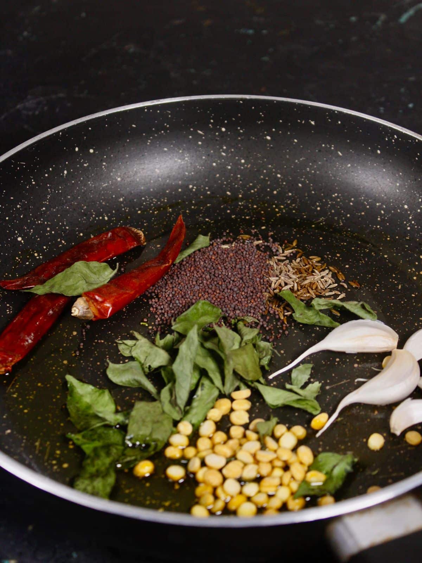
Prompt: What does the garlic clove at (353, 340) measure lengthwise in millimetres? Just the number.
Response: 46

Prompt: Edge to edge, how wide is the pile of cumin seed at (302, 279) in millimetres? Just the number.
Response: 33

Prompt: Quick question, how long is the curry leaf at (77, 279) in millimetres? Just the number.
Response: 34

Prompt: How long is it, the pile of black mustard seed at (216, 283) in millimetres? Just the number.
Response: 45

